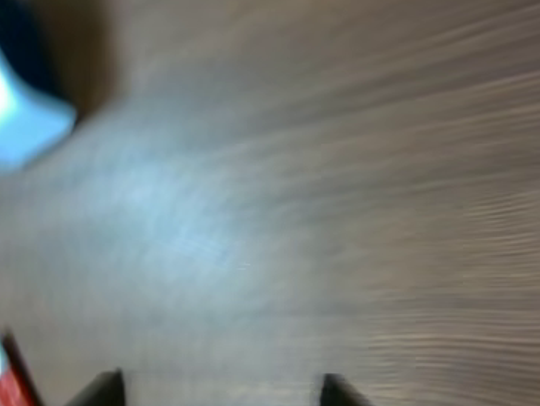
Let me know the depth of the surface at (243, 185). Answer in millimeters. -> Somewhere near 275 millimetres.
The surface at (372, 102) or the surface at (218, 236), which one's closer? -> Going with the surface at (372, 102).
Is the distance from the camera to the surface at (364, 334) greater than the distance to the surface at (126, 45)? -> Nope.
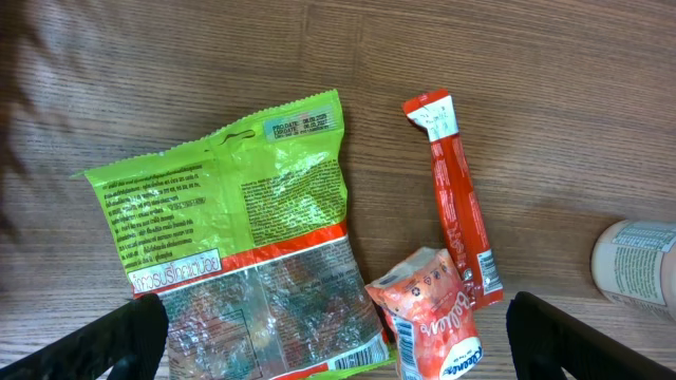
Let me know the depth of the surface at (163, 79). Answer in millimeters. -> Somewhere near 208 millimetres.
The surface at (112, 283) or the surface at (641, 109), which one's closer? -> Going with the surface at (112, 283).
Is the distance from the camera to the surface at (58, 278) greater than the distance to the surface at (465, 87)? -> Nope.
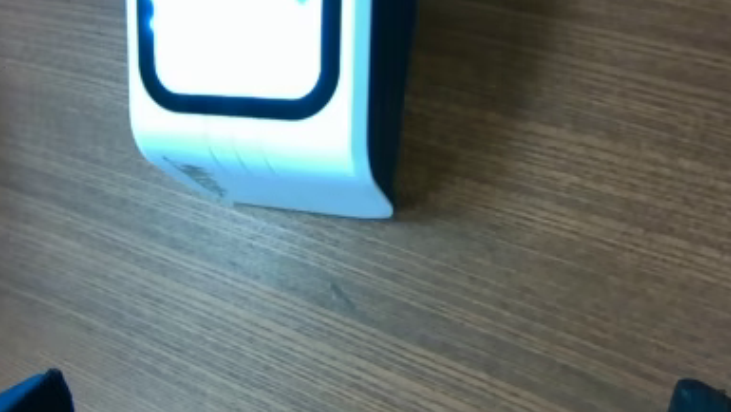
Let me know the depth of the surface at (462, 232). Answer in millimeters. -> Somewhere near 232 millimetres.
The surface at (27, 126) or the surface at (392, 300), which one's closer? -> Going with the surface at (392, 300).
Is the distance from the camera to the surface at (230, 310) greater than the distance to the surface at (705, 175)? -> Yep.
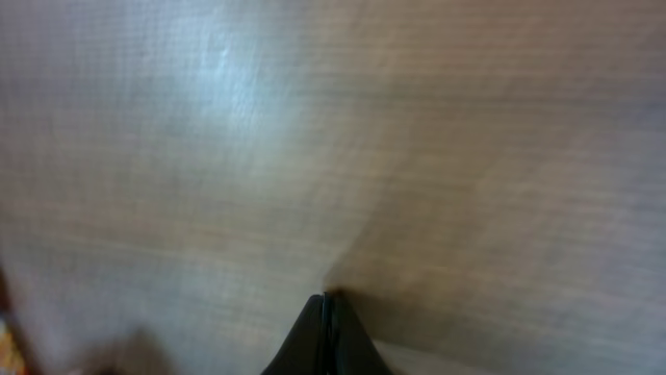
Let me know the depth of the surface at (623, 210). Answer in millimeters. -> Somewhere near 71 millimetres.
The surface at (248, 276) or the surface at (646, 136), which one's closer? -> Going with the surface at (646, 136).
Is the distance from the camera to the surface at (563, 217) greater than the distance to the surface at (235, 164)? -> Nope.
